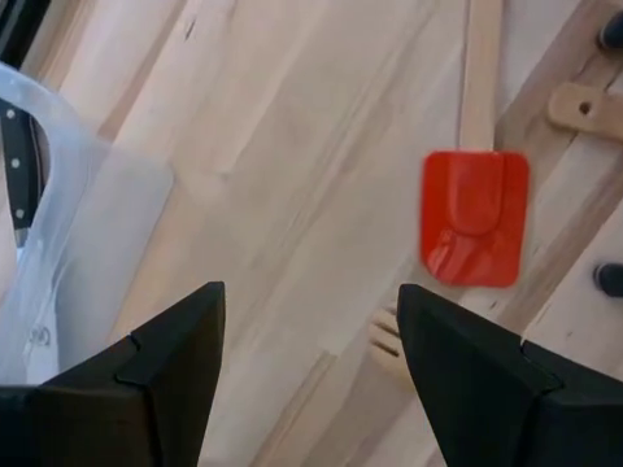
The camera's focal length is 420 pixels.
If we keep only the pixel columns to the right of the red spatula located at x=478, y=213's center, is the knife located at x=17, y=155's center kept?
Answer: no
If someone wants to set a spoon beside the knife located at x=17, y=155 on the side opposite the gripper, which side, right or left, in the camera's view should they use?
Answer: left
After spinning the image a full circle, would the red spatula located at x=478, y=213 lie right or left of centre?
Answer: right
